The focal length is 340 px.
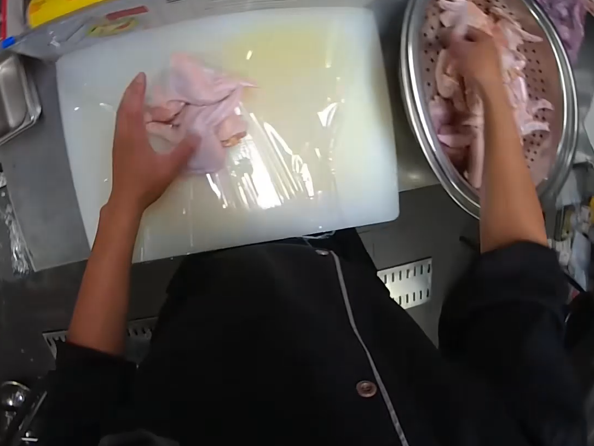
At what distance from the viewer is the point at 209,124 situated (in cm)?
40.8

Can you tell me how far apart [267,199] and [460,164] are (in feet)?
1.041

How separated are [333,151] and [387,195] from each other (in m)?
0.117

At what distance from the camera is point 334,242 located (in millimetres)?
575

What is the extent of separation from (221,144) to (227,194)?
81 millimetres

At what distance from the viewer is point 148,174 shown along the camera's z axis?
36.0 cm

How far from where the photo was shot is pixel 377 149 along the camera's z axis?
502 millimetres

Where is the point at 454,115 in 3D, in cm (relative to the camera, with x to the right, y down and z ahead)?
(25.9, -17.3, 48.4)

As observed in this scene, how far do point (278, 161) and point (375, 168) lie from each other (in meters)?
0.150

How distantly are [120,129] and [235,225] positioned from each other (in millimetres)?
221

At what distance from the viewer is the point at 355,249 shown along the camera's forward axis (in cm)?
62.0

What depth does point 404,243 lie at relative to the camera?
1.519 metres

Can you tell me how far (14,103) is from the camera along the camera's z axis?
386mm

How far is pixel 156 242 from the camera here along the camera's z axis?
1.569ft

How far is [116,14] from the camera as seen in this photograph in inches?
12.40

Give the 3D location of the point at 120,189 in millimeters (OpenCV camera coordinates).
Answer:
(-208, -42, 360)

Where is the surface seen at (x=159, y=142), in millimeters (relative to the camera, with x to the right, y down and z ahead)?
(-191, -116, 439)
